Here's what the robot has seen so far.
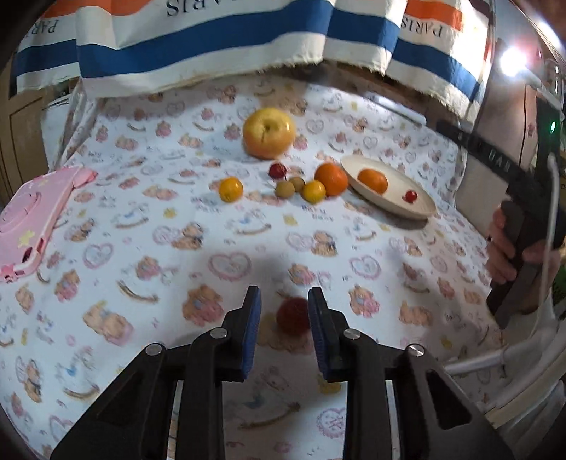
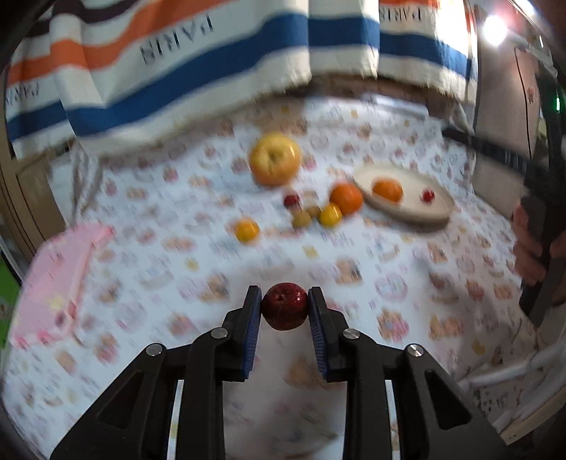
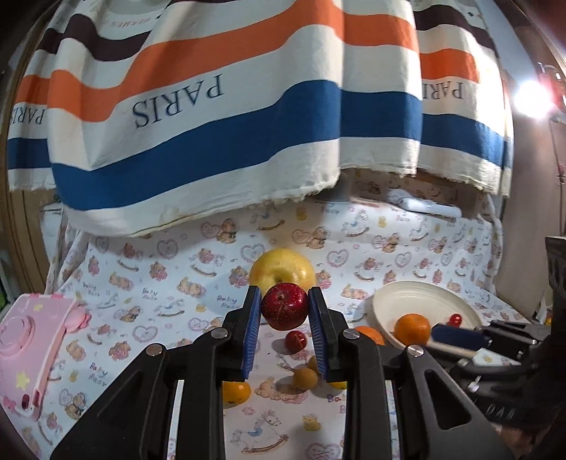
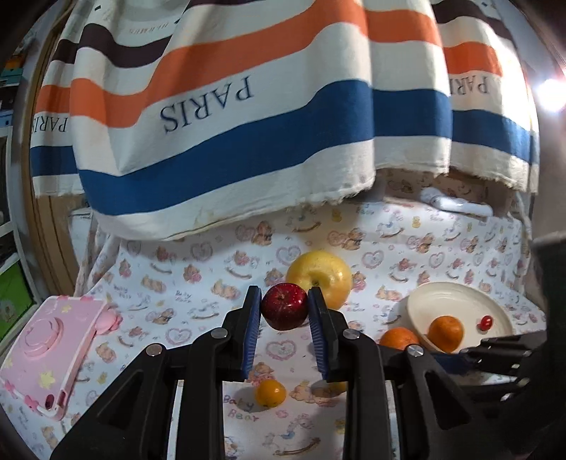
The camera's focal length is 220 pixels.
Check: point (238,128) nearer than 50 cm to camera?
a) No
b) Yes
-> b) Yes
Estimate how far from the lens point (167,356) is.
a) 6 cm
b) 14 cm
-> a) 6 cm
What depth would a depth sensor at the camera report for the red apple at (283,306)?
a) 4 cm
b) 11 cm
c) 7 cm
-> b) 11 cm
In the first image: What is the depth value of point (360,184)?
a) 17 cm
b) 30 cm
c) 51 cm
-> b) 30 cm
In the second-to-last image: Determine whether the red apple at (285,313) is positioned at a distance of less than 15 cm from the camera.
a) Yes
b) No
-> a) Yes
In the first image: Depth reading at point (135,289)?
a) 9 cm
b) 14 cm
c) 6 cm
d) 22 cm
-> b) 14 cm
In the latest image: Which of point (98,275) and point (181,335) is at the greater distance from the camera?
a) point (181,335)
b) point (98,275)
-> b) point (98,275)
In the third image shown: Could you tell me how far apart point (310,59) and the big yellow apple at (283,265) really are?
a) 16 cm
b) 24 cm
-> b) 24 cm
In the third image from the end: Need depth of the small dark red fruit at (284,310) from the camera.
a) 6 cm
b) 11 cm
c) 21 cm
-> b) 11 cm
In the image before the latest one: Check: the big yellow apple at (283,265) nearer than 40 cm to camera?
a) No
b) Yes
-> b) Yes
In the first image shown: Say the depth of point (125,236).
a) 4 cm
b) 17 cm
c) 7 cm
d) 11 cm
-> b) 17 cm
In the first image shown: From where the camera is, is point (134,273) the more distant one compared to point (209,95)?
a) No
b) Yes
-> a) No
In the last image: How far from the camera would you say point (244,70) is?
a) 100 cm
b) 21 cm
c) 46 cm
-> b) 21 cm
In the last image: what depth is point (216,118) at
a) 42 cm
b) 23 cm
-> b) 23 cm
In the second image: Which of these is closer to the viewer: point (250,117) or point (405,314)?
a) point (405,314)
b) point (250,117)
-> a) point (405,314)
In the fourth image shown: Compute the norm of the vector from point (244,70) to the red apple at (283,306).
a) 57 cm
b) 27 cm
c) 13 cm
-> b) 27 cm
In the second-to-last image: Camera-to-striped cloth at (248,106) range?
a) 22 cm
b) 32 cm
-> a) 22 cm
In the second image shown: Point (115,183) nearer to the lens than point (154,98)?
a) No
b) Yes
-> a) No
